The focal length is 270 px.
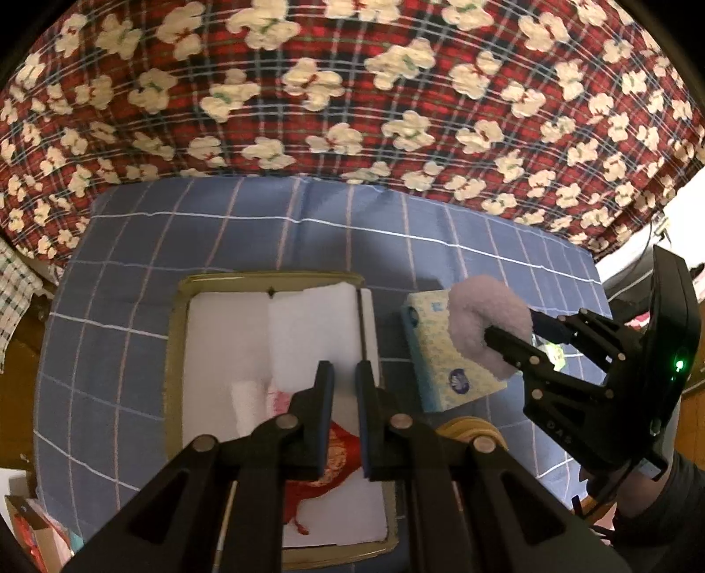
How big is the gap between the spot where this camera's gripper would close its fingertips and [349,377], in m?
0.005

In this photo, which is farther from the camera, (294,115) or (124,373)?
(294,115)

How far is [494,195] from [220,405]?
552mm

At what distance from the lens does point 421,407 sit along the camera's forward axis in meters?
0.28

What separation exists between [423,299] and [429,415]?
0.439ft

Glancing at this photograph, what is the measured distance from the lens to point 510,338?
6.42 inches

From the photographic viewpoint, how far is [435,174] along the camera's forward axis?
15.63 inches

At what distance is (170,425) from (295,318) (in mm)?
175

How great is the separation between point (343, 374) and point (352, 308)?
3.3 centimetres

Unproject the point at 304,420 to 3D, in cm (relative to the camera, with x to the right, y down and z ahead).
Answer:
(-1.4, 4.0, 8.4)

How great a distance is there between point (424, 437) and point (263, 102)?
362 mm

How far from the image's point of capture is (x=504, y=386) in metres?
0.26

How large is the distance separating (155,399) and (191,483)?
25.0 centimetres

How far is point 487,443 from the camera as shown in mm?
65

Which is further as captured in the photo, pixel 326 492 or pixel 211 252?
pixel 211 252

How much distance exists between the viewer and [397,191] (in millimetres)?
427

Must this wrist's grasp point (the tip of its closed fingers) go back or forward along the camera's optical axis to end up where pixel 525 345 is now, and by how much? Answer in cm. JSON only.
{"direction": "forward", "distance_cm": 2.3}

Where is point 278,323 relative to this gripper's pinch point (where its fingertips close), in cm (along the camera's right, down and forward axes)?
(-3.6, -2.2, 1.3)

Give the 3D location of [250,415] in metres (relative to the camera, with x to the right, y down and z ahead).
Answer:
(-0.085, 0.103, 0.216)

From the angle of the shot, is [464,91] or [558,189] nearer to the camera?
[464,91]

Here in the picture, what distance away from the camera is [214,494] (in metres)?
0.05

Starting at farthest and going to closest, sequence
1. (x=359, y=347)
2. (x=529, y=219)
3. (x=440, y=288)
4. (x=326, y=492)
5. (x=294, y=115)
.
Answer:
(x=529, y=219) → (x=440, y=288) → (x=294, y=115) → (x=326, y=492) → (x=359, y=347)

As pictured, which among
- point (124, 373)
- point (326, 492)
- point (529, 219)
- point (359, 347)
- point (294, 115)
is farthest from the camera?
point (529, 219)

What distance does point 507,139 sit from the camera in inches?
11.96

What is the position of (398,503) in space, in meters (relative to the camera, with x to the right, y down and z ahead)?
(0.058, 0.218, 0.227)

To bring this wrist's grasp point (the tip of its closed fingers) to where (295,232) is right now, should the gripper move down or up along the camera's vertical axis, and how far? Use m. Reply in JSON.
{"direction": "up", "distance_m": 0.127}

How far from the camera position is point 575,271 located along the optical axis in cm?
47.4
